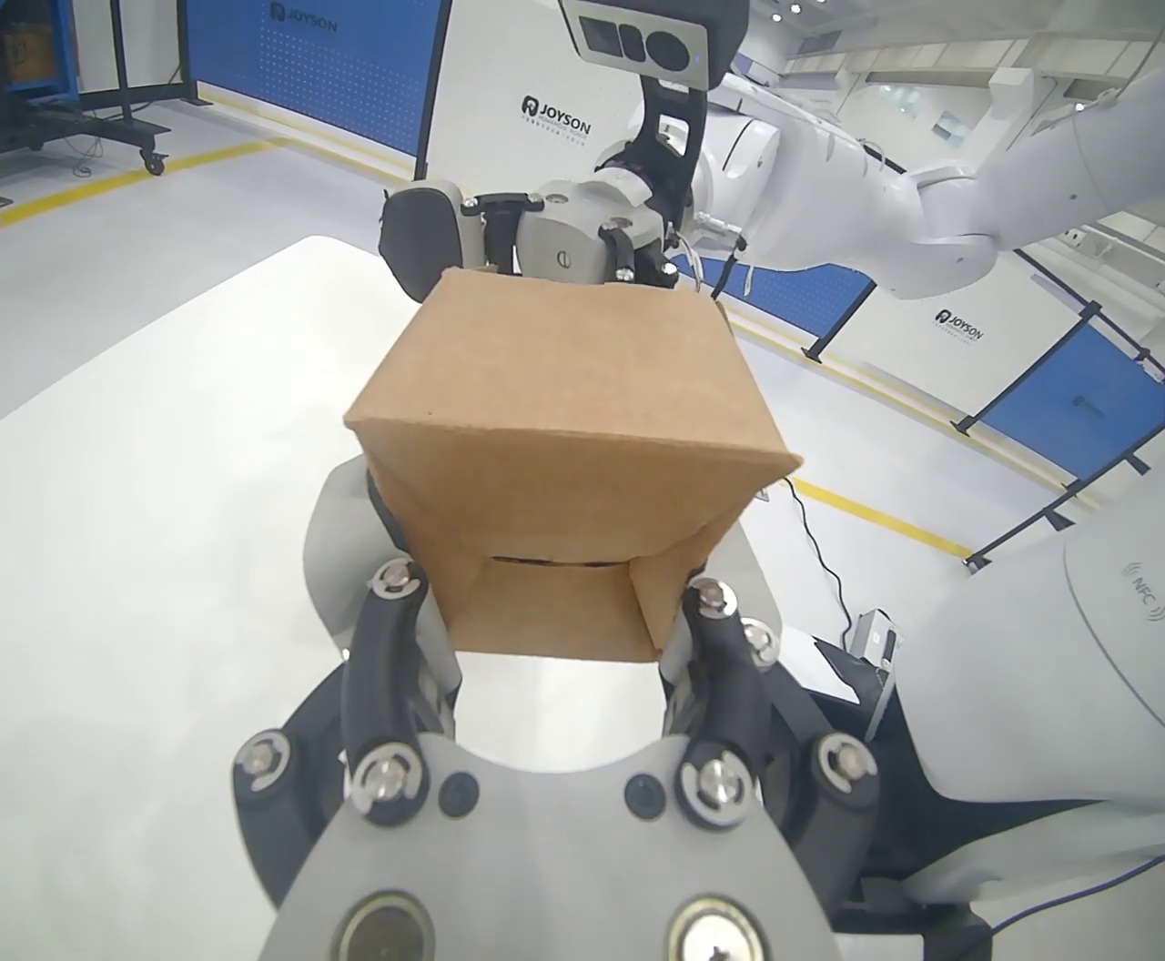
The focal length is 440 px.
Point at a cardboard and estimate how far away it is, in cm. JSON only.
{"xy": [564, 449], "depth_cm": 7.4}
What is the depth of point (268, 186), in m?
2.005
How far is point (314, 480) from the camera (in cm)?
33.8
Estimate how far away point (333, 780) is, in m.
0.075
